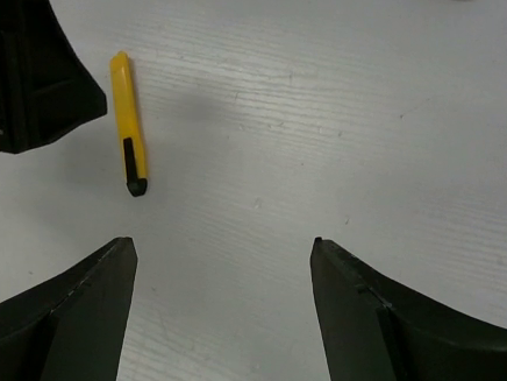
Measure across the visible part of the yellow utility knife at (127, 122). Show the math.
Actual size ≈ 10.0 cm
Endpoints: (116, 55), (140, 195)
Apparent size = sqrt((140 - 116)^2 + (195 - 55)^2) = 142 px
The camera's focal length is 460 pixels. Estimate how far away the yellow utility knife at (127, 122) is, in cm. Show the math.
Distance = focal length * actual size / apparent size = 460 * 10.0 / 142 = 32.4 cm
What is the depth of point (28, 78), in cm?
18.4
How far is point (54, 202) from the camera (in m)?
0.322
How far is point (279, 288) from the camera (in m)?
0.265
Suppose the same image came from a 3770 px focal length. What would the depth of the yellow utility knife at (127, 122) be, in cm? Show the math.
Distance = focal length * actual size / apparent size = 3770 * 10.0 / 142 = 265.5 cm
